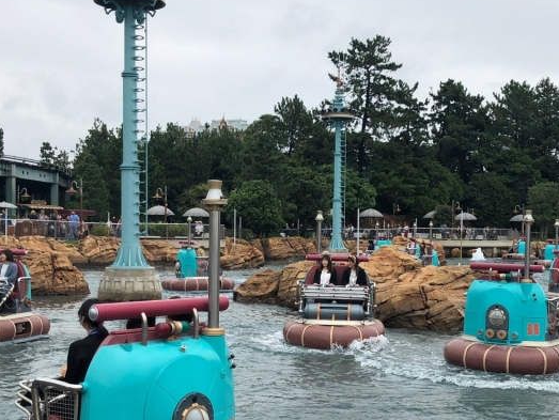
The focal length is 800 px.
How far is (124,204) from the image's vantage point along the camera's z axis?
2973 centimetres

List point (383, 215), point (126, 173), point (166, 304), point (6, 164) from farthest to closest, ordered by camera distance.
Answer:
point (383, 215)
point (6, 164)
point (126, 173)
point (166, 304)

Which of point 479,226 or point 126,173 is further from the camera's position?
point 479,226

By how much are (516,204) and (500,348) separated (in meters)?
54.9

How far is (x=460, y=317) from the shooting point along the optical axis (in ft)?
78.6

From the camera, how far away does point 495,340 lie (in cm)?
1632

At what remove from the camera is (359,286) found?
66.1 feet

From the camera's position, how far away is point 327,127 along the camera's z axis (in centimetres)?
6711

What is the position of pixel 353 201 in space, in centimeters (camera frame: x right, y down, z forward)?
(568, -64, 6167)

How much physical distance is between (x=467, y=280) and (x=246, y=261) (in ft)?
81.7

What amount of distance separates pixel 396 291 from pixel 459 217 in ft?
134

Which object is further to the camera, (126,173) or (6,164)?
(6,164)

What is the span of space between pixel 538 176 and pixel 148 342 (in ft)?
218

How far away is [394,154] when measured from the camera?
67576 mm

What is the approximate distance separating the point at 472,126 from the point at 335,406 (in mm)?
62628

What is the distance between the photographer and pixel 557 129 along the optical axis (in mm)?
73694

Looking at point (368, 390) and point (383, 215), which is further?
point (383, 215)

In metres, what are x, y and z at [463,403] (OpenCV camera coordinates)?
(3.25, 3.42, 13.92)

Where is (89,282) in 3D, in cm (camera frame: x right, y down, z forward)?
(-913, 352, 3910)

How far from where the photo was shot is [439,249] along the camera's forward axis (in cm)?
5610

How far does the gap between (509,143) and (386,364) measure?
58.6 m

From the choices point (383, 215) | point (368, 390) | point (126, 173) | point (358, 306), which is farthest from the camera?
point (383, 215)

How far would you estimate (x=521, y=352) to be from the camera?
51.9 feet
